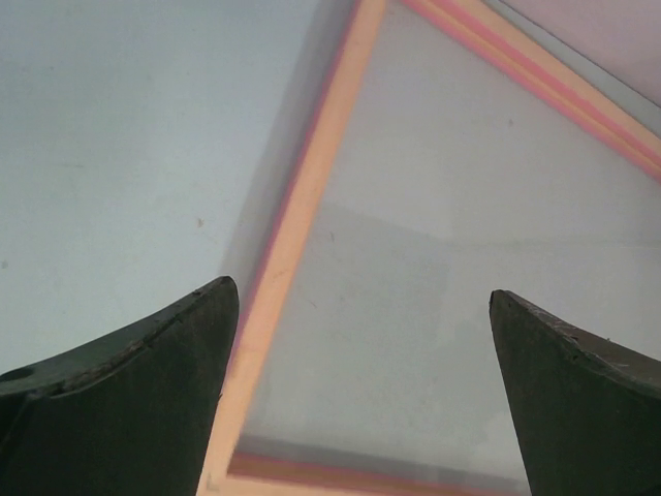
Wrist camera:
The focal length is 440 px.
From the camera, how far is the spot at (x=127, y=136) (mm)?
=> 229 mm
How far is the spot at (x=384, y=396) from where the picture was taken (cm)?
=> 27.9 cm
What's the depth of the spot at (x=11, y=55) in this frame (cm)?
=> 21.2 cm
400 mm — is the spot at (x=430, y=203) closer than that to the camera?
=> yes
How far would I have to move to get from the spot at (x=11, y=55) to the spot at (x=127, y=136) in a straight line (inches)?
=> 2.2 in
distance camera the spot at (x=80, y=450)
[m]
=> 0.077 m
